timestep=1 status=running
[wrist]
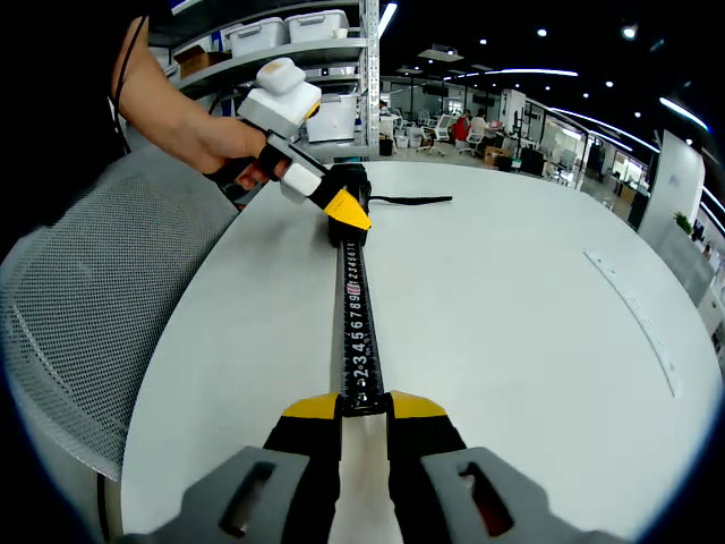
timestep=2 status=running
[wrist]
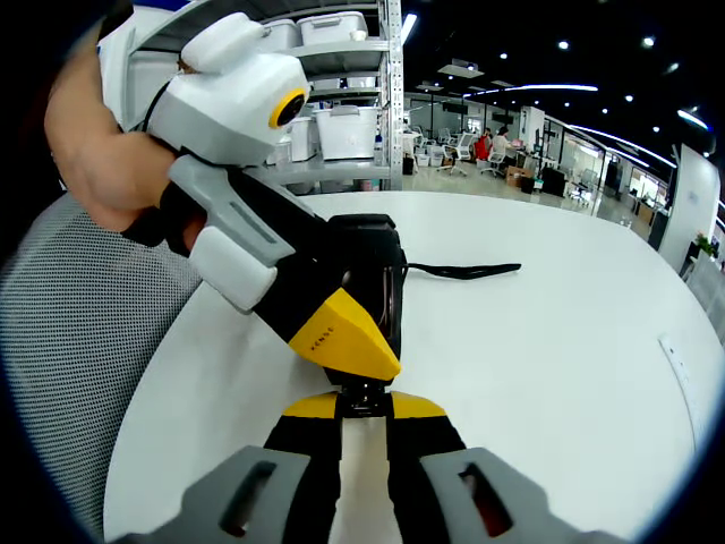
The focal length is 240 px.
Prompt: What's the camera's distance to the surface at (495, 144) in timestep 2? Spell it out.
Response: three hundred fifty-five centimetres

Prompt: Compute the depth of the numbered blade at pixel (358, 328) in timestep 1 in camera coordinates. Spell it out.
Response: sixteen centimetres

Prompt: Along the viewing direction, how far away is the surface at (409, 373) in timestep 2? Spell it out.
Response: fifteen centimetres

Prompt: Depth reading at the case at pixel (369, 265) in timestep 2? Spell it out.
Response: twelve centimetres

